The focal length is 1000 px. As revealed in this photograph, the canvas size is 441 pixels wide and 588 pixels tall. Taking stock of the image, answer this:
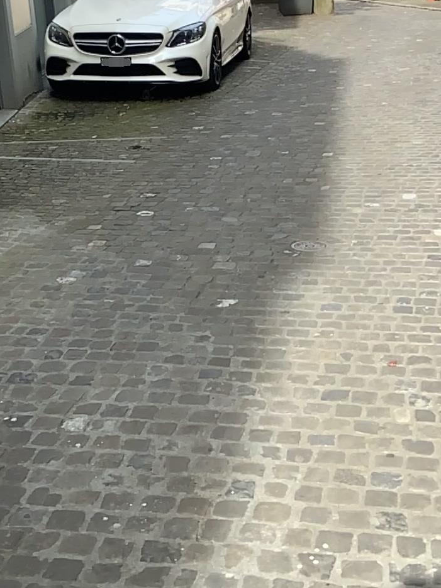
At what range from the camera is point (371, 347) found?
3.80 metres

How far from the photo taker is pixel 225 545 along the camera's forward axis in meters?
2.65

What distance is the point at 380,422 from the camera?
3.24m

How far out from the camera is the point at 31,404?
11.2ft

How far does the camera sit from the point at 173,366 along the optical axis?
12.1 feet

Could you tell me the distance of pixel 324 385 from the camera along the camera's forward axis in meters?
3.51

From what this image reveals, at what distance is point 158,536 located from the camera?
8.85 feet

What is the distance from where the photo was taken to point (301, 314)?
4142 millimetres

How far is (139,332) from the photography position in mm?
3991
